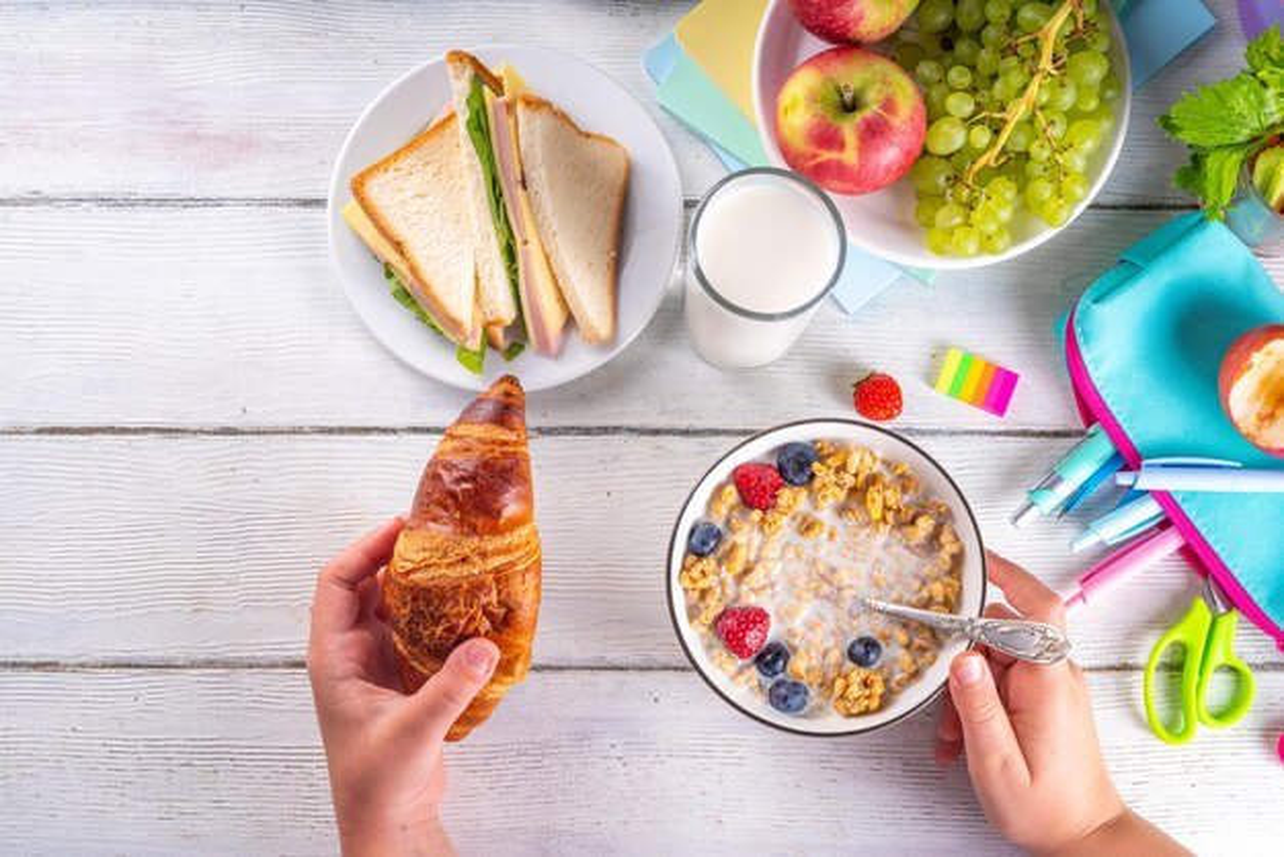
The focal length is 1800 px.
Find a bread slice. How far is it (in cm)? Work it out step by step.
Position in the image: (480, 197)
Edge pixels: (462, 52), (499, 327)
Size in the image = sqrt((499 - 462)^2 + (327 - 52)^2) = 277 px
Physical size ≈ 13.4 cm
Depth = focal length * physical size / size in the image = 1800 * 13.4 / 277 = 87.1 cm
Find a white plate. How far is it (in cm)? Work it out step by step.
Position in the image: (634, 242)
Edge pixels: (331, 251), (679, 185)
Size in the image = sqrt((679 - 331)^2 + (251 - 185)^2) = 354 px
Physical size ≈ 17.5 cm
Depth = focal length * physical size / size in the image = 1800 * 17.5 / 354 = 89.0 cm
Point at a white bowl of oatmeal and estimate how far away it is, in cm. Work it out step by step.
Position in the image: (815, 577)
Edge pixels: (749, 716), (897, 437)
Size in the image = sqrt((897 - 749)^2 + (716 - 437)^2) = 316 px
Physical size ≈ 15.4 cm
Depth = focal length * physical size / size in the image = 1800 * 15.4 / 316 = 87.7 cm
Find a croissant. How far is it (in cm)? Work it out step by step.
Position in the image: (470, 552)
Edge pixels: (450, 737), (499, 380)
Size in the image = sqrt((499 - 450)^2 + (737 - 380)^2) = 360 px
Physical size ≈ 16.5 cm
Depth = focal length * physical size / size in the image = 1800 * 16.5 / 360 = 82.5 cm
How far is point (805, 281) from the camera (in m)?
0.849
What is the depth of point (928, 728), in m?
0.914
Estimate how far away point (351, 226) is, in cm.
88.1
